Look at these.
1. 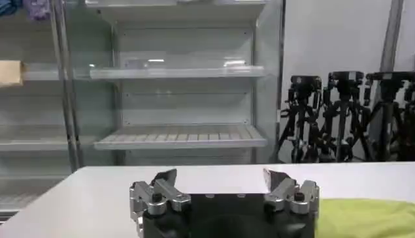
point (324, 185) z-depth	21.2 in
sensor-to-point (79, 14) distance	41.2 in
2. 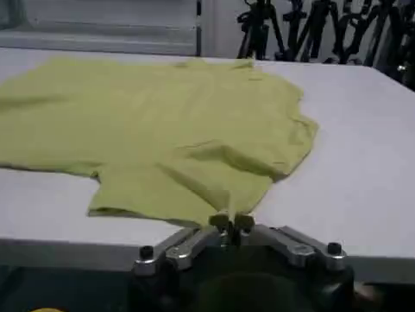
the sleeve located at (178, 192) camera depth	10.5 in
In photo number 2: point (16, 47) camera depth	47.2 in
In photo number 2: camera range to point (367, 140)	14.5 in
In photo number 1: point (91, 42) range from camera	45.5 in
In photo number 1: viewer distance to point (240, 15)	49.0 in
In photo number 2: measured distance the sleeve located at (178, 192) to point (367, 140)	10.5 in
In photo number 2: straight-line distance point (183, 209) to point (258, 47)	41.0 in
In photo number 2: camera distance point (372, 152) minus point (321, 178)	1.9 in
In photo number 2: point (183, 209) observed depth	9.7 in
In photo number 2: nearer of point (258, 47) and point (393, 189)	point (393, 189)
